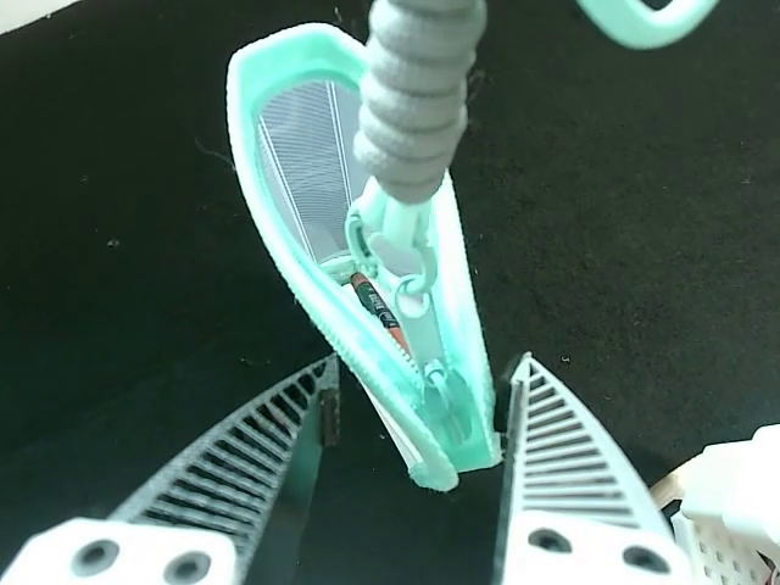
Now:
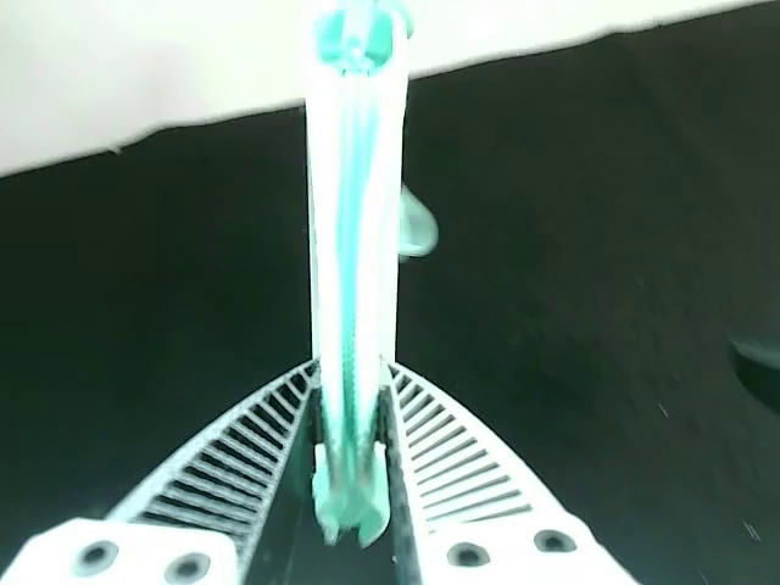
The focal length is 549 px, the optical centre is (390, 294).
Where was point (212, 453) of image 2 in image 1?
on the gripper
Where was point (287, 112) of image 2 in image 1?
[26, 29]
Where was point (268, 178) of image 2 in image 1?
[21, 112]
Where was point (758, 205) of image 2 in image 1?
[538, 48]
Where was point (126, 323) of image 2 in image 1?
out of view
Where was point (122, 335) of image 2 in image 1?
out of view
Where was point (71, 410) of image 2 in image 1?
out of view
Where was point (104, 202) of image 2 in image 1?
out of view
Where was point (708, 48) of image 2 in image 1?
out of view
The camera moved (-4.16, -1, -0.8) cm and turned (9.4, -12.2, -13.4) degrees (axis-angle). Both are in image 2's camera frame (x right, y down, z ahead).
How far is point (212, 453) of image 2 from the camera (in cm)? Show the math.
Same point in image 1: it moves with the camera, so can't triangulate
Depth by eye: about 10.1 cm
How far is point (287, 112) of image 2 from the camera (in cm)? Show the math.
Same point in image 1: (26, 29)
Lens distortion: small
With the camera's turn undone = (26, 29) rotated by (-9.4, 12.2, 13.4) degrees = (240, 99)
Disparity in x = 240 - 287 = -47 px
Pixels from centre = 240 - 390 = -150 px
Depth = (focal length * move right - pixels from centre * move ahead) / disparity = (549 * (-4.16) - (-150) * (-0.8)) / (-47) = (-2283.84 - 120) / (-47) = -2403.84 / (-47) = 51.1 cm
